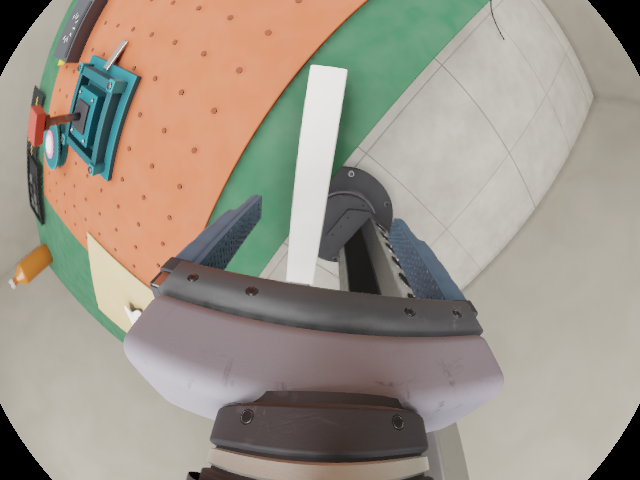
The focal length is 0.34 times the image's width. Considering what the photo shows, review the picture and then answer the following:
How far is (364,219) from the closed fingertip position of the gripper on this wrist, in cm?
68.8

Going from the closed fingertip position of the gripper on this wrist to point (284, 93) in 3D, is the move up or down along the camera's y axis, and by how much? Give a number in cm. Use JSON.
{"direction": "up", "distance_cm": 14.1}

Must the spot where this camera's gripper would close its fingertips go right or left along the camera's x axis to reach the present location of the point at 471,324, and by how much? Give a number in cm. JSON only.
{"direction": "right", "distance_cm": 5.5}

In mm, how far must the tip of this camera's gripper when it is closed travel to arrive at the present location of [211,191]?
157

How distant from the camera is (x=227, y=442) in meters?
0.029

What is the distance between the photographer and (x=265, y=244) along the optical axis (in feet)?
0.954

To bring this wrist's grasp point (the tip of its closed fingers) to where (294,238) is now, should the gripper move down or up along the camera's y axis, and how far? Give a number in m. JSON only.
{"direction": "down", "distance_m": 0.020}

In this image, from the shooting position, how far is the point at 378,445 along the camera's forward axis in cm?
2.7

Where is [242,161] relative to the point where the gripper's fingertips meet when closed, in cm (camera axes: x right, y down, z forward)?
(-10.1, -7.3, 3.1)

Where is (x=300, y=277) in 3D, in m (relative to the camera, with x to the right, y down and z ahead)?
(-0.024, 0.045, 0.258)

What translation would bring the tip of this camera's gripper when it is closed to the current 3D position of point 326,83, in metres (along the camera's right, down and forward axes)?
(-0.001, -0.118, -0.048)

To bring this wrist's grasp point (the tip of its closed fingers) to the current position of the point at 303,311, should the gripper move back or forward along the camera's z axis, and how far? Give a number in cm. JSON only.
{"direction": "back", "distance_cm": 13.9}

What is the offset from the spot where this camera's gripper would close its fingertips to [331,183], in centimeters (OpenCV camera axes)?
(4.3, -22.3, 70.8)

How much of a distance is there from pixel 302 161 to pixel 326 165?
0.023 m

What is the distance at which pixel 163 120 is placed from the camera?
202 millimetres

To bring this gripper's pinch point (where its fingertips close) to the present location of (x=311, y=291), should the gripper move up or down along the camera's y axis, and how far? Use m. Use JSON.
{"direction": "down", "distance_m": 0.041}

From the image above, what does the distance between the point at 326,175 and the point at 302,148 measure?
0.113 feet

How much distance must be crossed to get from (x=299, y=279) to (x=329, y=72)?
0.227 meters

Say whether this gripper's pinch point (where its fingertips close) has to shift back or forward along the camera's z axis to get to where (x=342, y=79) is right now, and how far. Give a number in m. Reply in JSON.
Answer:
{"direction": "back", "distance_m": 0.050}

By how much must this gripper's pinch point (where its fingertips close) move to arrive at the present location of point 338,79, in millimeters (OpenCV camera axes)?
(9, -122, -50)
